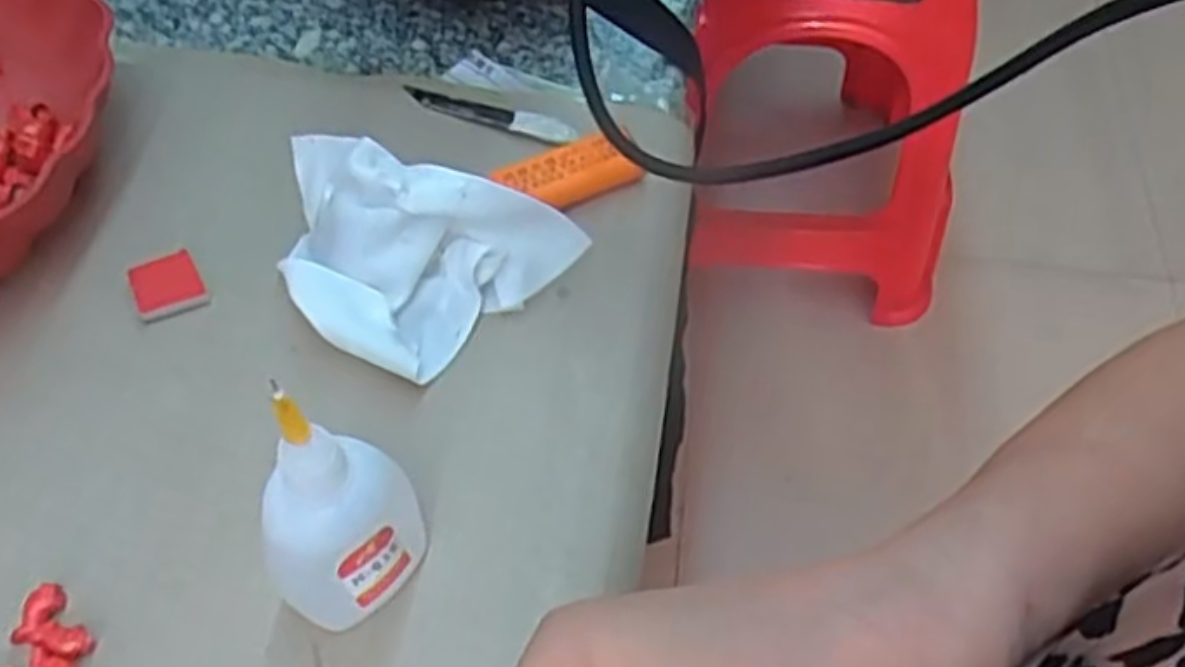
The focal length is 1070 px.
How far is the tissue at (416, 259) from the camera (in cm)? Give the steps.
Edge pixels: (292, 137), (575, 264)
True span ≈ 10.9 cm
Apparent span = sqrt((575 - 292)^2 + (264 - 137)^2) = 310 px
Depth = focal length * true span / apparent span = 1070 * 10.9 / 310 = 37.6 cm
